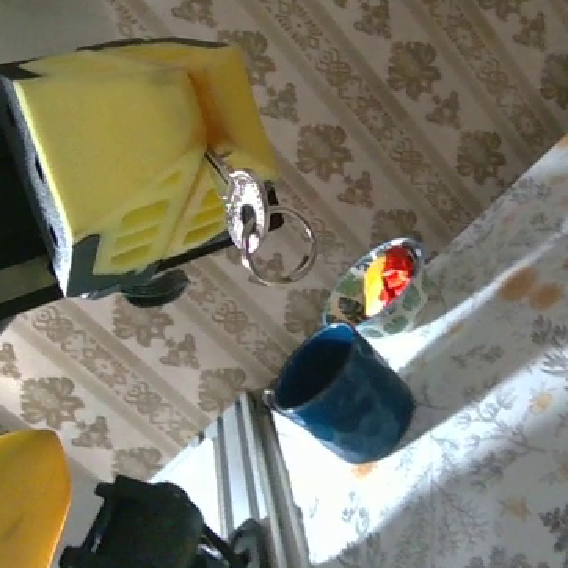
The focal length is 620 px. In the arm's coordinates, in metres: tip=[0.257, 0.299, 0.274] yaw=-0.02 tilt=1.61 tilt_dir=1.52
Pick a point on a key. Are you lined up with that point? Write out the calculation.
Key: pixel (236, 196)
Where the gripper would land, going straight down: below the picture
Offset right in the picture ≈ 0.000 m
Offset up in the picture ≈ 0.039 m
Picture right, in the arm's axes = (cos(yaw), sin(yaw)) = (cos(-0.02), sin(-0.02)) = (1.000, -0.020)
Picture up, in the arm's axes = (-sin(yaw), cos(yaw)) = (0.020, 1.000)
Move = offset right × picture right + offset up × picture up = 0.000 × (1.000, -0.020) + 0.039 × (0.020, 1.000) = (0.001, 0.039) m
Goal = tip + move = (0.257, 0.299) + (0.001, 0.039) = (0.258, 0.338) m
Distance to move = √(0.001² + 0.039²) = 0.039 m
Lined up (within 0.02 m)? 0.039 ≥ 0.02, so no
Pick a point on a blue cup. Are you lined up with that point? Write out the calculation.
Blue cup: pixel (342, 389)
Where the gripper would land, going straight down: below the picture
Offset right in the picture ≈ -0.143 m
Offset up in the picture ≈ 0.313 m
Picture right, in the arm's axes = (cos(yaw), sin(yaw)) = (cos(-0.02), sin(-0.02)) = (1.000, -0.020)
Picture up, in the arm's axes = (-sin(yaw), cos(yaw)) = (0.020, 1.000)
Move = offset right × picture right + offset up × picture up = -0.143 × (1.000, -0.020) + 0.313 × (0.020, 1.000) = (-0.137, 0.316) m
Goal = tip + move = (0.257, 0.299) + (-0.137, 0.316) = (0.120, 0.615) m
Distance to move = √((-0.137)² + 0.316²) = 0.344 m
Lined up (within 0.02 m)? 0.344 ≥ 0.02, so no
